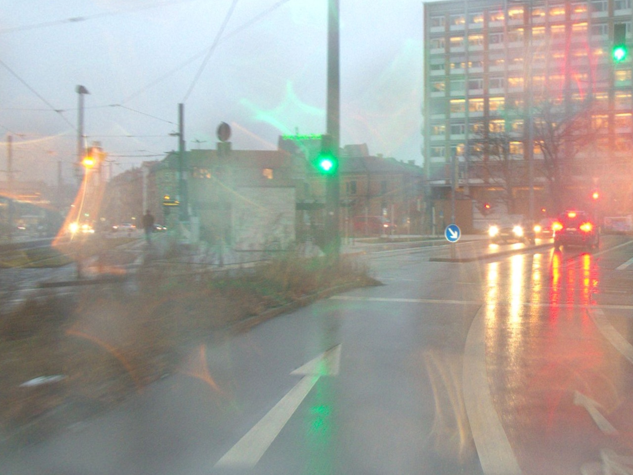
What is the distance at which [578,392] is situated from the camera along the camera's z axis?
7180mm

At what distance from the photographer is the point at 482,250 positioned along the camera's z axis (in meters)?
27.9

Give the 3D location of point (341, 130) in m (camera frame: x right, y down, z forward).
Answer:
(0.57, -2.35, 18.36)

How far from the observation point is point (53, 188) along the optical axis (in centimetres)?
2049

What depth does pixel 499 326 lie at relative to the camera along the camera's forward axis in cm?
2767

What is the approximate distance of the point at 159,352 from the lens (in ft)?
27.0

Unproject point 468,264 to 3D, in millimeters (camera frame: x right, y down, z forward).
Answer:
(5366, 904, 28055)

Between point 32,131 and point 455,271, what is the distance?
1445 cm

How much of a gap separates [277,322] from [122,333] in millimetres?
4457

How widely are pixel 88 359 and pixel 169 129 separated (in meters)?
17.7

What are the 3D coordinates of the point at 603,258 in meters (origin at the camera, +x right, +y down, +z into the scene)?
(23.70, 1.69, 64.98)

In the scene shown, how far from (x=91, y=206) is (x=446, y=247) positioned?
1204 centimetres

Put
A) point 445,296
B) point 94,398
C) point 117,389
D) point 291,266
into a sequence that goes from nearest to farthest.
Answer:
point 94,398
point 117,389
point 291,266
point 445,296

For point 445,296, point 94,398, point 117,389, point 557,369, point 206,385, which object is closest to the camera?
point 94,398

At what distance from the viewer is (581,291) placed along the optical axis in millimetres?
65474

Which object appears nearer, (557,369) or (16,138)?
(557,369)

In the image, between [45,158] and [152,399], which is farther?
[45,158]

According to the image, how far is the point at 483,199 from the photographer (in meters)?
27.9

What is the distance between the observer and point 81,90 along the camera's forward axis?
23590 millimetres

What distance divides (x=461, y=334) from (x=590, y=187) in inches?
1650

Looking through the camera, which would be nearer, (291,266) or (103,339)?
(103,339)

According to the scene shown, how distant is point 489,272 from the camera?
27.8 metres

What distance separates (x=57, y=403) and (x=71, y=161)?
605 inches
